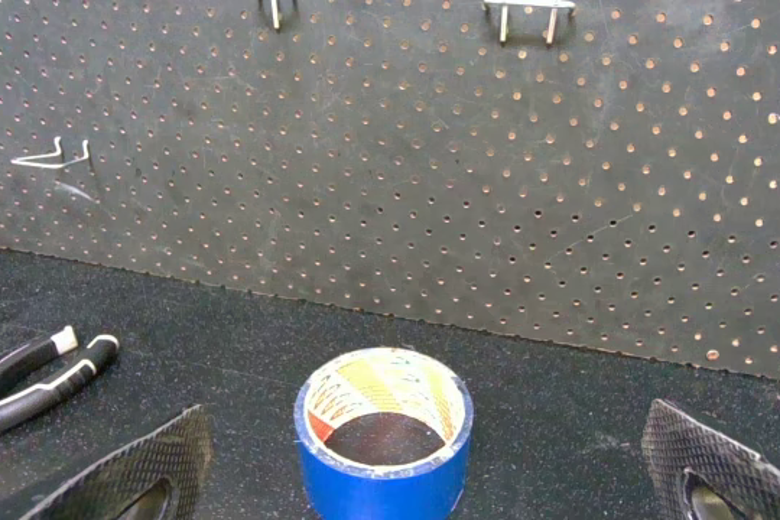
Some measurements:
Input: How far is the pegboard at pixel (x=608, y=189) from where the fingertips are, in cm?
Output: The fingertips are 26.1 centimeters from the pegboard at pixel (x=608, y=189).
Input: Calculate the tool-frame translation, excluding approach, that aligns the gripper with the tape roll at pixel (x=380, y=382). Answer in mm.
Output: In the gripper frame, pointing the fingers straight at the tape roll at pixel (x=380, y=382) calls for a shift of 31 millimeters left and 123 millimeters down.
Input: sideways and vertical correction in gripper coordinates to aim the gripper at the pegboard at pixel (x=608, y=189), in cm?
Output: The alignment correction needed for the pegboard at pixel (x=608, y=189) in the tool frame is 11.7 centimeters right and 3.2 centimeters down.
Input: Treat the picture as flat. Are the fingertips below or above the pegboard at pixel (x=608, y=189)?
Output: The fingertips appear below the pegboard at pixel (x=608, y=189) in the picture.
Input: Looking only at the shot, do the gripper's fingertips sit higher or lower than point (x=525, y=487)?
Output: The gripper's fingertips are higher in the shot.
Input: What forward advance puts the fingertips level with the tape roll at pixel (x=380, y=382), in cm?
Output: About 14.3 centimeters.
